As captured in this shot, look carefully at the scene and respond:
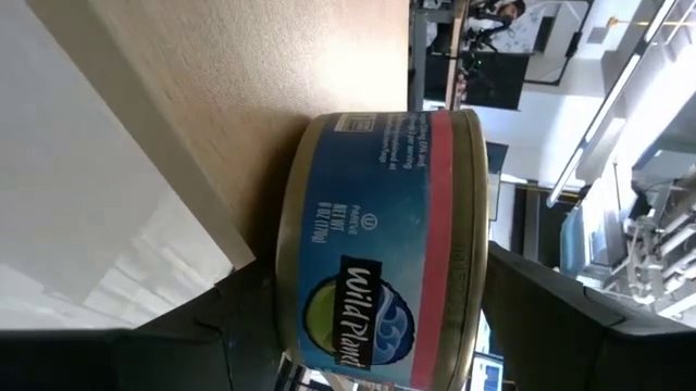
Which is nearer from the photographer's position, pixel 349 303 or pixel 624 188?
pixel 349 303

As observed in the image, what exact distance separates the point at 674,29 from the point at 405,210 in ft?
15.60

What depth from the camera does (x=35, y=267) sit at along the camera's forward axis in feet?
0.60

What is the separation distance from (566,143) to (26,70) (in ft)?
16.84

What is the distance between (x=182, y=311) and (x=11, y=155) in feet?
0.54

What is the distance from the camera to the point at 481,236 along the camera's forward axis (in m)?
0.08

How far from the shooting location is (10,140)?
162mm

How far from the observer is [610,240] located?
159.11 inches

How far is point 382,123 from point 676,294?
4673 mm

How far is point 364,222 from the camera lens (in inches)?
3.22

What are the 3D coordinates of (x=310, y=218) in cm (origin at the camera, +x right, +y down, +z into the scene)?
(-1.0, 0.5, 8.3)

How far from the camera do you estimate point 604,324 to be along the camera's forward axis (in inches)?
2.28

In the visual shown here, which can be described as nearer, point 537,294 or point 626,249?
point 537,294

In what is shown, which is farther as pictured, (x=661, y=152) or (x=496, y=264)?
(x=661, y=152)

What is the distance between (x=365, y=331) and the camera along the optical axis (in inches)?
3.21

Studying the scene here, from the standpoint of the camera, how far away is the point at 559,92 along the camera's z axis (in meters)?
4.04

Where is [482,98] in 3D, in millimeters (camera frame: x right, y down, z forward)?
(1532, -1176, 4101)

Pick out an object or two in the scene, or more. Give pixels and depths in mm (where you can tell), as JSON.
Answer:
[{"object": "blue Wild Planet can", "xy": [380, 250], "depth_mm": 80}, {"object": "gold lid", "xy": [477, 270], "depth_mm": 77}, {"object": "shelf board", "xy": [218, 98]}]
